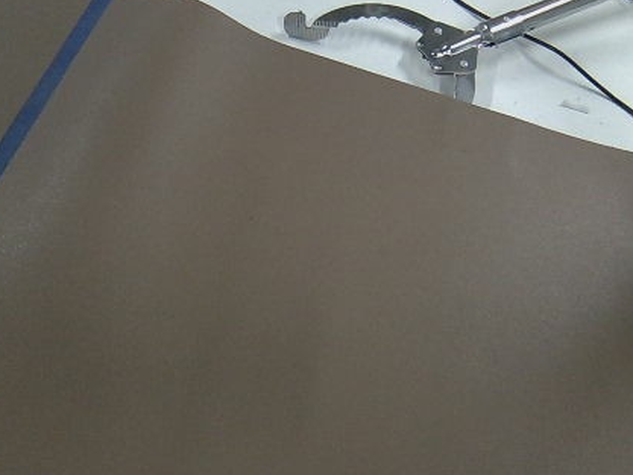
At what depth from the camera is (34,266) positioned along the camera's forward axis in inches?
12.25

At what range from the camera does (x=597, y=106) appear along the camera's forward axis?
563 mm

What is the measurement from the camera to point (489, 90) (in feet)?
1.819

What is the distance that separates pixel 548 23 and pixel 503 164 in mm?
277

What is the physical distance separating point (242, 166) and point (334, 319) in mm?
93

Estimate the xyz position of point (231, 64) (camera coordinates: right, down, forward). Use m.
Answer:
(-0.046, -0.094, 0.389)

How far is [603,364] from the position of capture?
0.329 m

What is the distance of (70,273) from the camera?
312mm

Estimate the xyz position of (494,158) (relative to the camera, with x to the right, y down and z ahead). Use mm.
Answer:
(96, -42, 384)

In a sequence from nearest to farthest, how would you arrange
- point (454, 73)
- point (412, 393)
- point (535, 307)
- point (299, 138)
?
1. point (412, 393)
2. point (535, 307)
3. point (299, 138)
4. point (454, 73)

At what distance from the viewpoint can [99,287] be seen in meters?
0.311

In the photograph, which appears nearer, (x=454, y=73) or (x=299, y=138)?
(x=299, y=138)

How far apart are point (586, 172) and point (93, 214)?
259 millimetres

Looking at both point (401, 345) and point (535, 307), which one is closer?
point (401, 345)

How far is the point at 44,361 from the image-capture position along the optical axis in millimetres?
290

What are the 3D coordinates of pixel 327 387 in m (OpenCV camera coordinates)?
(0.005, 0.065, 0.303)

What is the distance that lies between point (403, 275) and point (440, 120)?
10.2 cm

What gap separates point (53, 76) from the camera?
1.202 feet

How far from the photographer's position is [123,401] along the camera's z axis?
0.287 meters

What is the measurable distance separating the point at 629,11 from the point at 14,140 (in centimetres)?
53.0

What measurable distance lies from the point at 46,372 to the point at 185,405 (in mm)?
59

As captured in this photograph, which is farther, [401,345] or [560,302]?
[560,302]

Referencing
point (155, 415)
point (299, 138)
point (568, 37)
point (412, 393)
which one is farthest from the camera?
point (568, 37)
